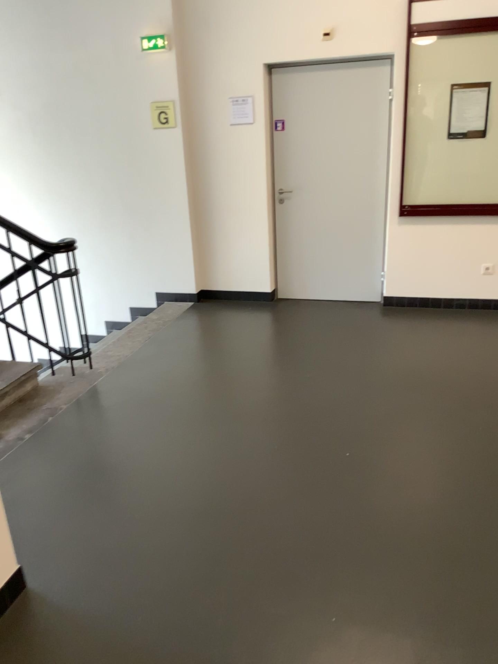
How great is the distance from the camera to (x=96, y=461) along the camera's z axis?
2764 mm

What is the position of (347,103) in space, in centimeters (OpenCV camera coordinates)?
(83, -183, 455)

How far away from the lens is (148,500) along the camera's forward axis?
8.05 ft

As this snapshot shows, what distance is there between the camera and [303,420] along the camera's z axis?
3.08m

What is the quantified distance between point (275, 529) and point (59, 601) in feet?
2.77

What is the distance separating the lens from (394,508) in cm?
232

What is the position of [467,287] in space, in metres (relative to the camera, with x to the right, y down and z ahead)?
(1.86, -0.31, 4.67)

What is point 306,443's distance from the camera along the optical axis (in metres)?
2.85

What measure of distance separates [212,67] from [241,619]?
14.6 feet

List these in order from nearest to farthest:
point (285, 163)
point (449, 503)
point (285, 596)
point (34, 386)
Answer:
point (285, 596)
point (449, 503)
point (34, 386)
point (285, 163)

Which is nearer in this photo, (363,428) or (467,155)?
(363,428)

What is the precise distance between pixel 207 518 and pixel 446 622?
987 millimetres

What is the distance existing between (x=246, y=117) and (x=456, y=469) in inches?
134

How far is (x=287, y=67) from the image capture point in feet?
15.0

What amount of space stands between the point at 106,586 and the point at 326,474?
109 centimetres

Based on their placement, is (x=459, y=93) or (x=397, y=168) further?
(x=397, y=168)

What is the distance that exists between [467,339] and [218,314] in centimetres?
208

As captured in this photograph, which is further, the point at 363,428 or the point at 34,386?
the point at 34,386

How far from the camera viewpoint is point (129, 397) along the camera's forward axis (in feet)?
11.4

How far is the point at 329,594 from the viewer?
191 centimetres

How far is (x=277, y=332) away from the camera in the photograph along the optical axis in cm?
440

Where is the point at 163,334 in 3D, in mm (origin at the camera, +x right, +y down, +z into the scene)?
(-690, 81, 4484)

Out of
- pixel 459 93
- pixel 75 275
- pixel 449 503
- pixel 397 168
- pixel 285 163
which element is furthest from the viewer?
pixel 285 163
